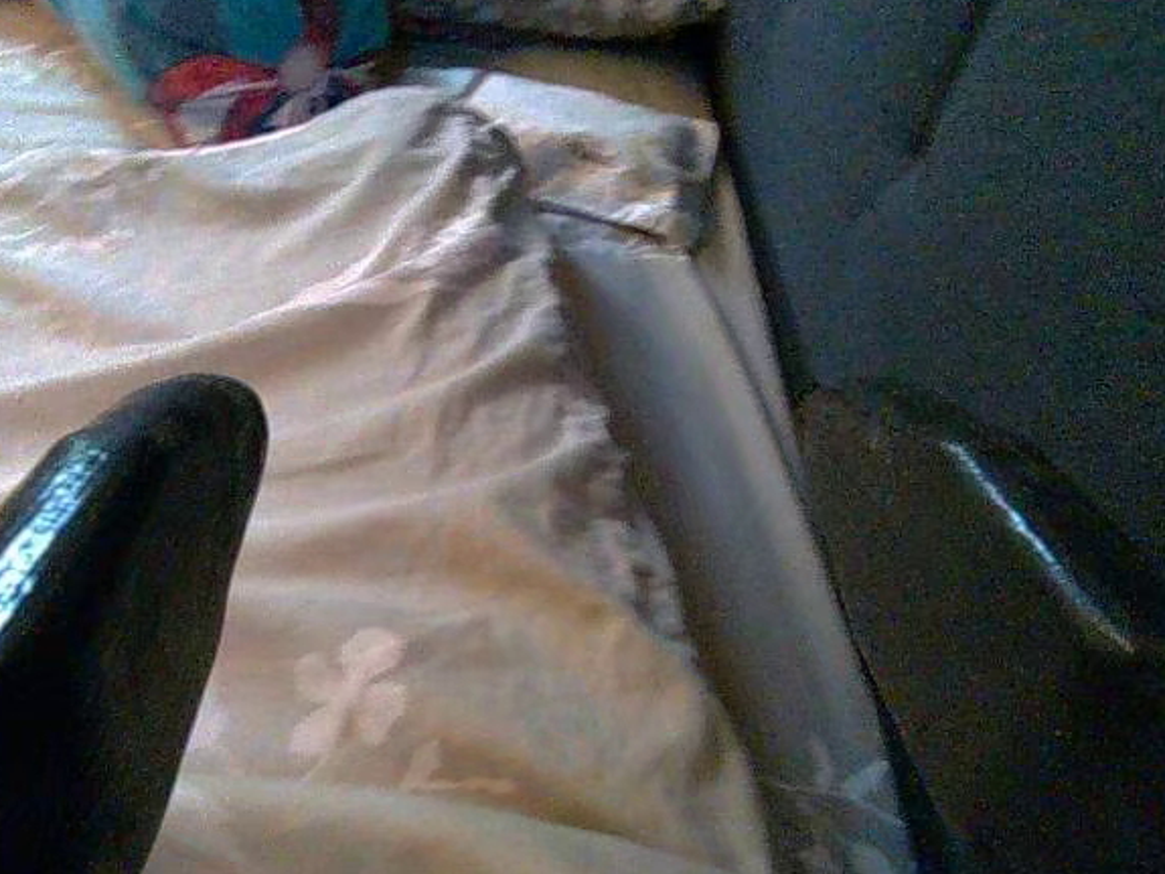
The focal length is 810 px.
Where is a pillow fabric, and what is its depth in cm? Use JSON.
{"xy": [240, 43], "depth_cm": 58.4}
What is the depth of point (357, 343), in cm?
36.2
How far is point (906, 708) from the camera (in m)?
0.082
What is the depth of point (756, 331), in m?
0.551
